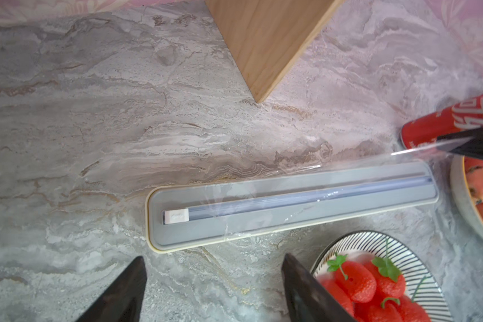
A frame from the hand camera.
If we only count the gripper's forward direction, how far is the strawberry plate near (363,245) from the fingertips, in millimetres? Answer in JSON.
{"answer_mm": 104}
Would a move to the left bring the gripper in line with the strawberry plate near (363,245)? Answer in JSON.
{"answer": false}
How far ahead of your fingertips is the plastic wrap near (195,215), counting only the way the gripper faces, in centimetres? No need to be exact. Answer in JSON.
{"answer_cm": 7}
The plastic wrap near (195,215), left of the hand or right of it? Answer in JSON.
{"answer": "left"}
